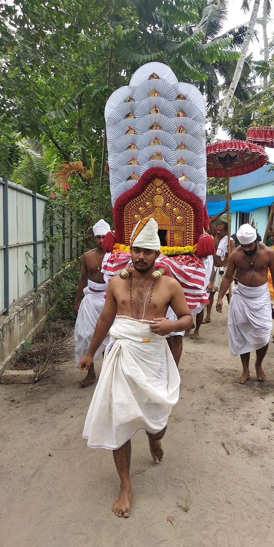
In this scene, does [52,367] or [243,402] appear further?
[52,367]

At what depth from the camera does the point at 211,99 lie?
65.1ft

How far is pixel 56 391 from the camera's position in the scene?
439 centimetres

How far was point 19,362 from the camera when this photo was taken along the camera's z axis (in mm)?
5086

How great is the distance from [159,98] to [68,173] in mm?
4536

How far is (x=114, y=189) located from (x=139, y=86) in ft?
3.37

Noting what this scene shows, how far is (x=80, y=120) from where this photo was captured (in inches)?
342

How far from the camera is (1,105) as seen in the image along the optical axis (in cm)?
507

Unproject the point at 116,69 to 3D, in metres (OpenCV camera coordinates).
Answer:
(-0.44, -4.41, 8.46)

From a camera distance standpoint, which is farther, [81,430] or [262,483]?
[81,430]

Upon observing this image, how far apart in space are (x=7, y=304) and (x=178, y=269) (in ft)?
7.61

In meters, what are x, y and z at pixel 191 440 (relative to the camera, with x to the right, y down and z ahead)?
(0.46, 1.43, 3.34)

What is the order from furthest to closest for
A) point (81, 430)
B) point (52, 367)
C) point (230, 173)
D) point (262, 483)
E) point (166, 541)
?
point (230, 173), point (52, 367), point (81, 430), point (262, 483), point (166, 541)

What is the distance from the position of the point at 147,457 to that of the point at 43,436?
951 mm

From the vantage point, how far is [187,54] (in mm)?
7949

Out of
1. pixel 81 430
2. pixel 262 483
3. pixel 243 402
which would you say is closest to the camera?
pixel 262 483

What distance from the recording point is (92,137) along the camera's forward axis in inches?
348

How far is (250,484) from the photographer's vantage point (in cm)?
275

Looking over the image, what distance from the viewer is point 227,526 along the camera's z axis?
235 cm

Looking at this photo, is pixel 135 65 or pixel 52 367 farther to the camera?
pixel 135 65

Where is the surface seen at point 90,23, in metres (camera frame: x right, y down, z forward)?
(-0.60, -3.25, 5.10)

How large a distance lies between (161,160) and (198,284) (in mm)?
1281

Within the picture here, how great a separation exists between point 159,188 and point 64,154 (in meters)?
5.80
